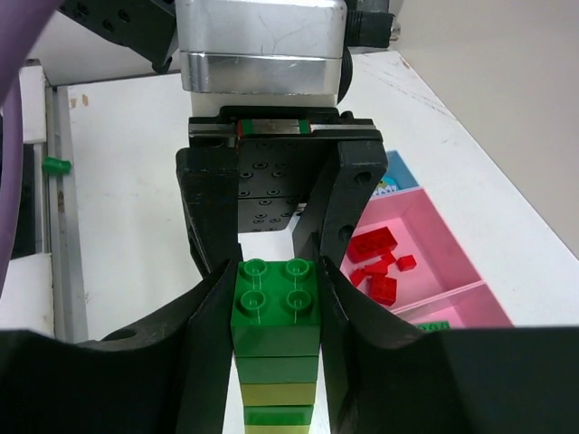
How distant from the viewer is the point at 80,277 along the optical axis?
0.444 m

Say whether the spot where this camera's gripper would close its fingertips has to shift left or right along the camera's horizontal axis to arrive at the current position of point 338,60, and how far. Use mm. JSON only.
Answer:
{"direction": "right", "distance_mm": 18}

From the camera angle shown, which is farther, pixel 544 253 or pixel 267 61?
pixel 544 253

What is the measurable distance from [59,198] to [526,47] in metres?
0.740

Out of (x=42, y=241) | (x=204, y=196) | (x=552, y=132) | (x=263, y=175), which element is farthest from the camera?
(x=552, y=132)

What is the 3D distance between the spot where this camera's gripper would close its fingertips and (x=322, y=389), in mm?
315

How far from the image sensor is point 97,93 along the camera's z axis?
62.9 cm

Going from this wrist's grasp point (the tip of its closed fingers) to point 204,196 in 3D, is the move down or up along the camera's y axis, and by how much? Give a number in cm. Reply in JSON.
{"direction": "up", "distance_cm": 2.8}

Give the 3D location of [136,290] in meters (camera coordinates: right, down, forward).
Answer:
(-0.192, 0.088, 0.441)

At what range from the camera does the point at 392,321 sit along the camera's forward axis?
0.081 meters

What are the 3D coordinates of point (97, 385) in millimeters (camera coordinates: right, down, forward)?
(-25, 22, 46)

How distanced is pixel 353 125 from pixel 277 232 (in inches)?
14.49

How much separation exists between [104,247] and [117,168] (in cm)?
13.8

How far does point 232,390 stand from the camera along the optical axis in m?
0.395

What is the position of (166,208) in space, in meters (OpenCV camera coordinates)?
(-0.179, -0.016, 0.513)

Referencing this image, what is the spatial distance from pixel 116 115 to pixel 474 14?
0.643 m

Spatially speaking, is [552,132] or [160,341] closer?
[160,341]

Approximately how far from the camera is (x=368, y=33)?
10.2cm

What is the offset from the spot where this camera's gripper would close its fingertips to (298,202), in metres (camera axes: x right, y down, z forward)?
(0.009, -0.029, 0.042)

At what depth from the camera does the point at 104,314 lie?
0.422m

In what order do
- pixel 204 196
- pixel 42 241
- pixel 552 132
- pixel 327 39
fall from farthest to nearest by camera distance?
pixel 552 132, pixel 42 241, pixel 204 196, pixel 327 39

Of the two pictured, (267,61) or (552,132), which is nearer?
(267,61)

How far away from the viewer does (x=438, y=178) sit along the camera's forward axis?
616 mm

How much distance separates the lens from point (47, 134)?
0.572 metres

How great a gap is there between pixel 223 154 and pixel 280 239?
38.0 cm

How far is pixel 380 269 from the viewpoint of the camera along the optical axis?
48.0cm

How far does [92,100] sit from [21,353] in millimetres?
702
